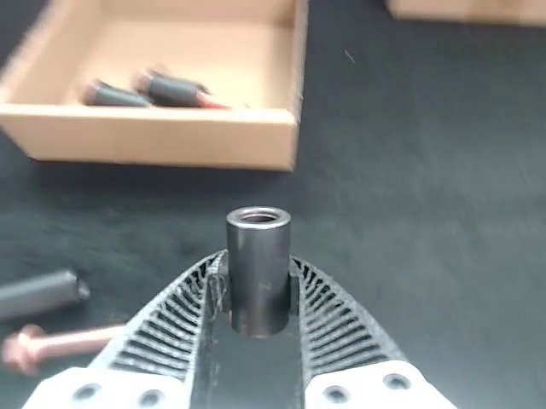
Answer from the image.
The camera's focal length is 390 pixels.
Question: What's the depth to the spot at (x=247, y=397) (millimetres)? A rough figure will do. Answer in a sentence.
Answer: Its depth is about 173 mm.

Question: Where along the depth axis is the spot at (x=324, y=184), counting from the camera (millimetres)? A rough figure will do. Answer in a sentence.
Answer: Its depth is about 233 mm.

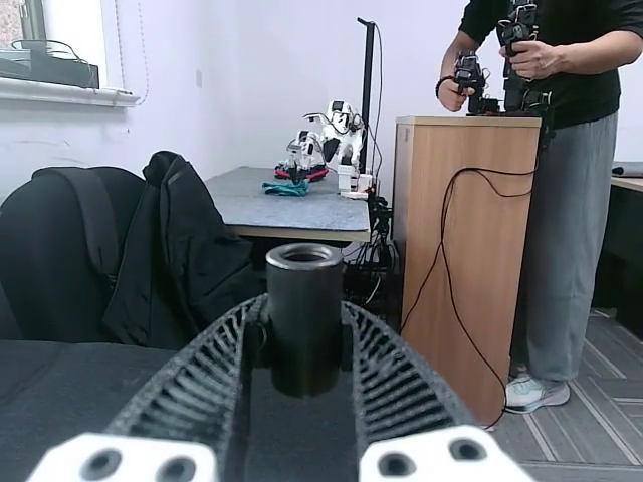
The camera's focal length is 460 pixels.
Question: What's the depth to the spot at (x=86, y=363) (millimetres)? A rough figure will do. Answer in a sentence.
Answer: Its depth is about 418 mm.

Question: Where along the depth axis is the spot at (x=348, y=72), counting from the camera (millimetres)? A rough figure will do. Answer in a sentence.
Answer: Its depth is about 1628 mm.

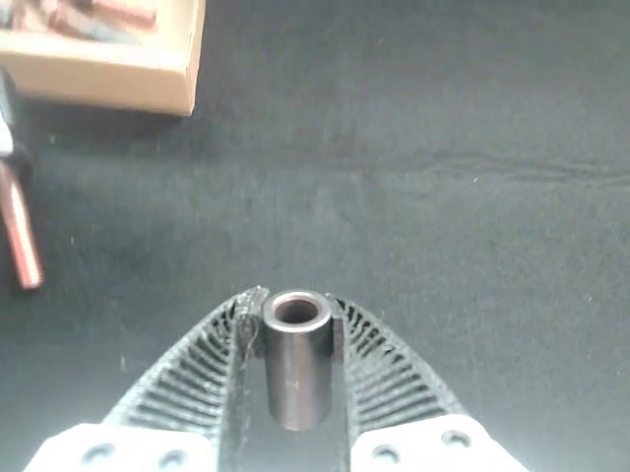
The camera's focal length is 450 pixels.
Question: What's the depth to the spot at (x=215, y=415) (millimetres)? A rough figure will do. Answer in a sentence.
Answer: Its depth is about 85 mm.

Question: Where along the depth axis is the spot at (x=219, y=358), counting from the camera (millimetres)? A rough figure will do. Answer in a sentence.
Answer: Its depth is about 99 mm.

